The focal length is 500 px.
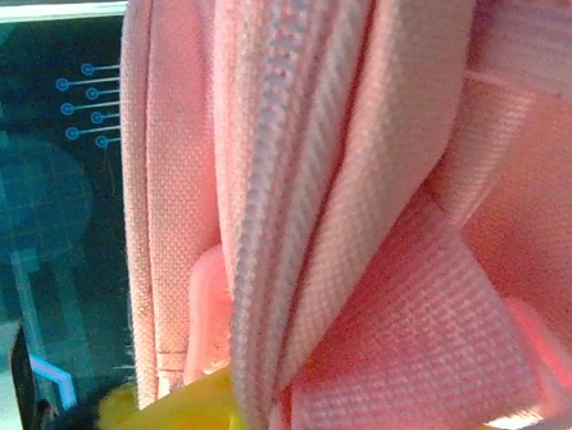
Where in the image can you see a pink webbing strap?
[429, 335]

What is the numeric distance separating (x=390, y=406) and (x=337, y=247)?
0.021m

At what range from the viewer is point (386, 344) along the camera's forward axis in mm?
68

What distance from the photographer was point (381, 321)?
6.9 centimetres

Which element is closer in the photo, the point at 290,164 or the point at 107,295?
the point at 290,164

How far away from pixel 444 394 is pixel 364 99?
0.124 ft

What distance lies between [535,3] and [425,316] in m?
0.041

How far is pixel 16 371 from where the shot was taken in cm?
21.2

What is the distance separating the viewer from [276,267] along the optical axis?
0.213 feet

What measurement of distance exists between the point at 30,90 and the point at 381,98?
778 mm

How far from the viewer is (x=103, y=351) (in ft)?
2.480

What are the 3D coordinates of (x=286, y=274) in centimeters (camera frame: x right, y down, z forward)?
(0.0, 0.7, 6.5)

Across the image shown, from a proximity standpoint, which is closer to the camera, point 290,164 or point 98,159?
point 290,164

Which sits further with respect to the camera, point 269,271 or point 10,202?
point 10,202

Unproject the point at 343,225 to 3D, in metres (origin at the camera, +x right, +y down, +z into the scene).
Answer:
(0.007, 0.001, 0.064)

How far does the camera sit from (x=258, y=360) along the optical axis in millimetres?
67

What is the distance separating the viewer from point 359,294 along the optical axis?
71 mm

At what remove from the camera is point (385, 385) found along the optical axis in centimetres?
6.5
